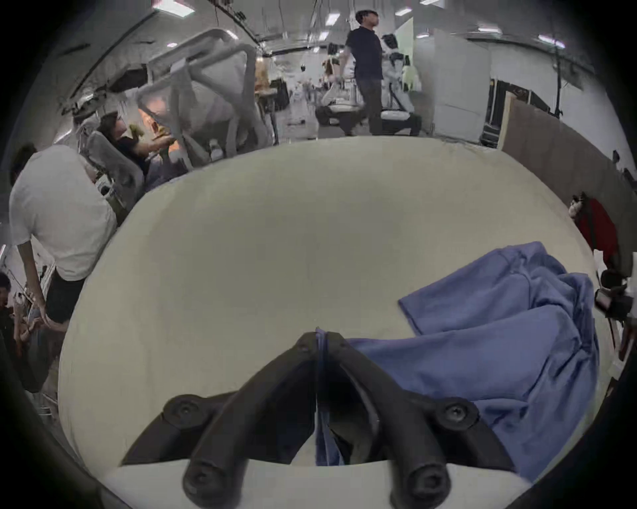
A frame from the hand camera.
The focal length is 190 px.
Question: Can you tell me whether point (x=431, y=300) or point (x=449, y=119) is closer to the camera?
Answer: point (x=431, y=300)

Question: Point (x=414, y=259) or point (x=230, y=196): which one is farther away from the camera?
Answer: point (x=230, y=196)

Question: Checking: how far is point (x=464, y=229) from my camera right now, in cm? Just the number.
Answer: 28.7

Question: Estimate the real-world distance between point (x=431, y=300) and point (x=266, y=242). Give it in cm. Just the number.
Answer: 27.0

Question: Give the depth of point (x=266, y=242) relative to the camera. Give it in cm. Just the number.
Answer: 31.9

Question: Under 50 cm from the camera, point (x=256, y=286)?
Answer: Yep

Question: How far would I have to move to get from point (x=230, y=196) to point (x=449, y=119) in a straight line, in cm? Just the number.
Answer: 317.0

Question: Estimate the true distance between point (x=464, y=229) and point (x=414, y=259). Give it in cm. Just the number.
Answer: 14.6

